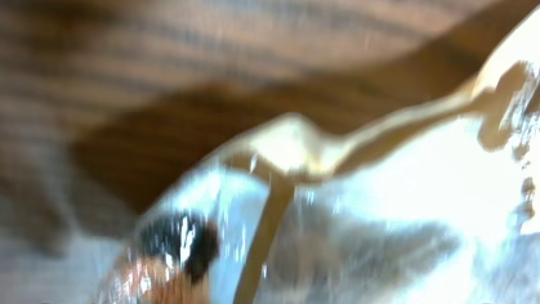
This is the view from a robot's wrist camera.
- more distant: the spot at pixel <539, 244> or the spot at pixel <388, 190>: the spot at pixel <539, 244>
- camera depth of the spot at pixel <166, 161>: 10 centimetres
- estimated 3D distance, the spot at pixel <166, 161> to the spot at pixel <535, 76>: 9 centimetres
